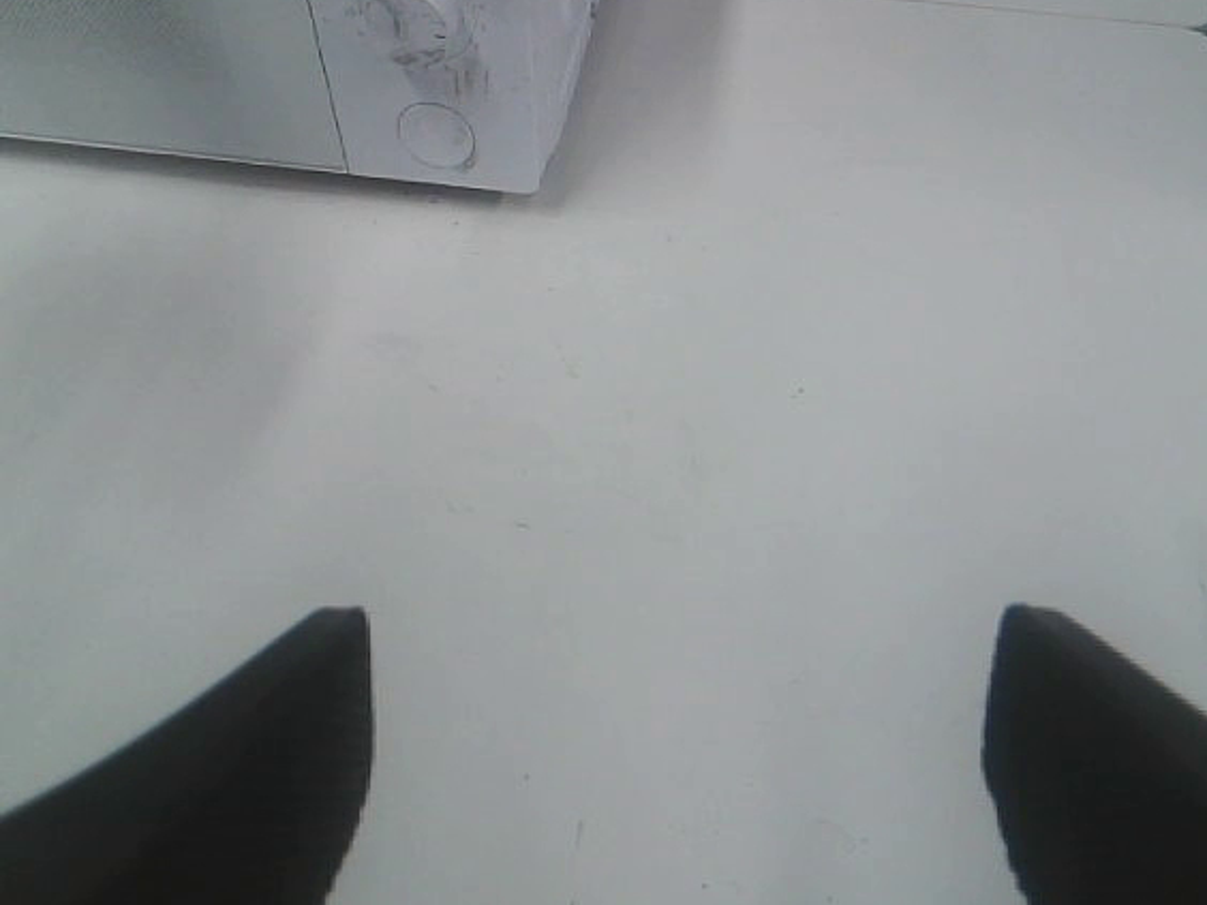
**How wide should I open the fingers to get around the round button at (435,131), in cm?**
3.5

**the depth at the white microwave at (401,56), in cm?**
44.5

